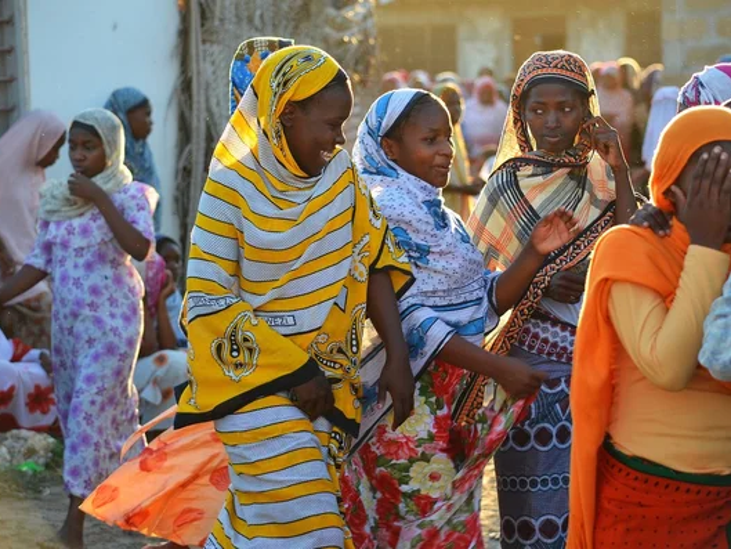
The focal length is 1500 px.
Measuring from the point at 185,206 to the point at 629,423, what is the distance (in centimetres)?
803

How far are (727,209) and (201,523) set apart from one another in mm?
2438

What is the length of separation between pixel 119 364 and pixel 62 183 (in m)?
0.91

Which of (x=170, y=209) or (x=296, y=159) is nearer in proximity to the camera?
(x=296, y=159)

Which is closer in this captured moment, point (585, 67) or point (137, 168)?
point (585, 67)

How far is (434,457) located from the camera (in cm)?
508

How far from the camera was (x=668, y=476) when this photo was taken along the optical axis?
390 cm

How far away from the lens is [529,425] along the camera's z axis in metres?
5.39

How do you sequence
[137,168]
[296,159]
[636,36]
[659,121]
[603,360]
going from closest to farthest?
[603,360] < [296,159] < [137,168] < [659,121] < [636,36]

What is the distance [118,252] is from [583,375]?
3.69 metres

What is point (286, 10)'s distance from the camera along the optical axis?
1188cm

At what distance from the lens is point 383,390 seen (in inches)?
193

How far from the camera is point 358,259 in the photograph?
4.75m

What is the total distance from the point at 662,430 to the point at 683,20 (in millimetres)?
16501

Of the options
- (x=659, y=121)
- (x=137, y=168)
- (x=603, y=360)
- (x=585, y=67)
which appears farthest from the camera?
(x=659, y=121)

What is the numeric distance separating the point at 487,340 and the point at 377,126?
2.88 feet

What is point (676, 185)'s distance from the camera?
150 inches

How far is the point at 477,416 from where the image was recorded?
5134mm

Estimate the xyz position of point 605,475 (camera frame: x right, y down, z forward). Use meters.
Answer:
(0.65, 0.54, 4.05)

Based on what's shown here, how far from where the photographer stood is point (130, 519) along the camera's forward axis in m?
5.36

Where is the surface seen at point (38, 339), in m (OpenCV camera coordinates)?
(-2.01, 0.40, 9.23)

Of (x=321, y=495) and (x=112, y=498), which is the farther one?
(x=112, y=498)

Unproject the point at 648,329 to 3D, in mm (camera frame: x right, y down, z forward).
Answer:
(701, 137, 3721)
